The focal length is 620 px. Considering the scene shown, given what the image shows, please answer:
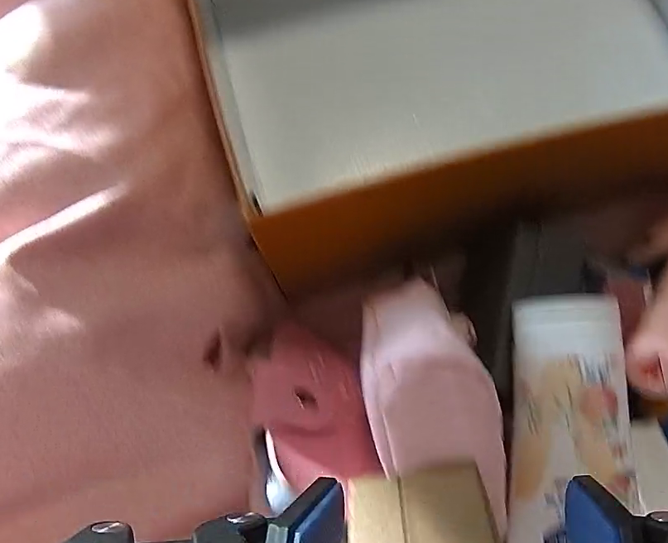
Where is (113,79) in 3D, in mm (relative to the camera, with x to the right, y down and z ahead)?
(-107, -91, 272)

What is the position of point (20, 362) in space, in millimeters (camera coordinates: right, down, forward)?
(-108, 27, 189)

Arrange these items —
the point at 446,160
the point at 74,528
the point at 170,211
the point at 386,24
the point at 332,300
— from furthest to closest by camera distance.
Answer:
the point at 386,24 > the point at 332,300 > the point at 170,211 > the point at 446,160 > the point at 74,528

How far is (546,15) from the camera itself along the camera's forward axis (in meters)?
0.36

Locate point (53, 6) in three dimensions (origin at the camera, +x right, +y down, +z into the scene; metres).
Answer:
(-0.154, -0.142, 0.284)

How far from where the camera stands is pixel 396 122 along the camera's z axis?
0.35 meters

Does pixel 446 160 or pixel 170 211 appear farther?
pixel 170 211

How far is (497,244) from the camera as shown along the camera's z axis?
0.27 meters

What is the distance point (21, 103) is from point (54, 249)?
81mm

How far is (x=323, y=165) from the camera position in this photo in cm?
34.1

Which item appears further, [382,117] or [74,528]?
[382,117]

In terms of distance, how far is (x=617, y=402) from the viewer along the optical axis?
21.2 centimetres

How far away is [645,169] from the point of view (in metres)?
0.28

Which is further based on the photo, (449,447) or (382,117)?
(382,117)

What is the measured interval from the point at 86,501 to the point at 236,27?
295 millimetres

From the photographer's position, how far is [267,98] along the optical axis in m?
0.36

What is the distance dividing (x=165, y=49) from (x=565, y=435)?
0.849 ft

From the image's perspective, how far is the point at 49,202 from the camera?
228 millimetres

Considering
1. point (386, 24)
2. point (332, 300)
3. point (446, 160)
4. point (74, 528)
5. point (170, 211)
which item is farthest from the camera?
point (386, 24)

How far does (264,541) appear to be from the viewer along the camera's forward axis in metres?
0.10

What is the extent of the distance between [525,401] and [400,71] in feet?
0.71

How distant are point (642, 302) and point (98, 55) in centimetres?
27.6

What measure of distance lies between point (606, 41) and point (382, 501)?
31.2cm
